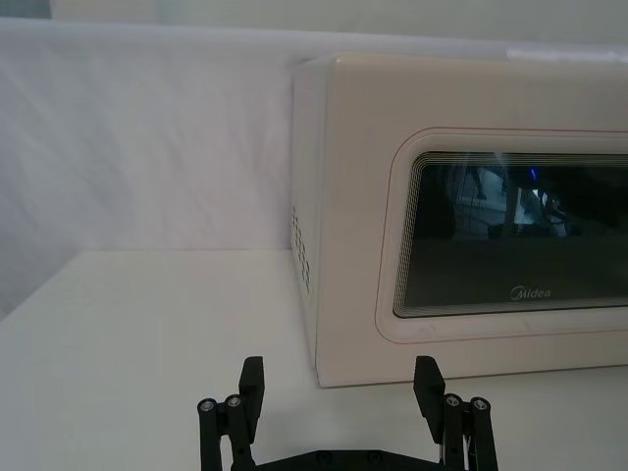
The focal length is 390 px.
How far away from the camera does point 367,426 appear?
0.28 metres

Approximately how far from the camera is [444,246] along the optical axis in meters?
0.28

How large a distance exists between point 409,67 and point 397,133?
0.04 m

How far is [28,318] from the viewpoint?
390mm

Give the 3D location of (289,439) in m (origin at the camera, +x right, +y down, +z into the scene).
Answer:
(-0.019, 0.144, 0.273)

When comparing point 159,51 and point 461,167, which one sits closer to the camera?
point 461,167

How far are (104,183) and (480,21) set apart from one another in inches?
23.45

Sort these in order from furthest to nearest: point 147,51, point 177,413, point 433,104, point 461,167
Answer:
point 147,51
point 177,413
point 461,167
point 433,104

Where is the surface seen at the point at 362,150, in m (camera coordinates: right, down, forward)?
(0.027, -0.051, 0.233)

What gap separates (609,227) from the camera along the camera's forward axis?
0.29 m

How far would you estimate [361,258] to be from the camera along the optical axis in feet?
0.86

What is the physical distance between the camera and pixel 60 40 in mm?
439

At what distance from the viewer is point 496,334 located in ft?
1.01

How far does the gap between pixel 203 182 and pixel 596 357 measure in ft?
1.56

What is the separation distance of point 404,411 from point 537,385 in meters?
0.12

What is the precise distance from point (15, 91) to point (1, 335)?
0.28m

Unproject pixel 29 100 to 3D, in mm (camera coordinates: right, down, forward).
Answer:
(-343, -161, 460)

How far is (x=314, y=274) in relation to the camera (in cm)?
29.4

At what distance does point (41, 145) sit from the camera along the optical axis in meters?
0.48

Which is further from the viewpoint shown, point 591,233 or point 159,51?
point 159,51

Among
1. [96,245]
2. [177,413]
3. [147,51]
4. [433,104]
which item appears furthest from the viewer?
[96,245]

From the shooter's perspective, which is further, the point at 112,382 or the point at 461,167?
the point at 112,382

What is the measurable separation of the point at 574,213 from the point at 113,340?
40.7 cm
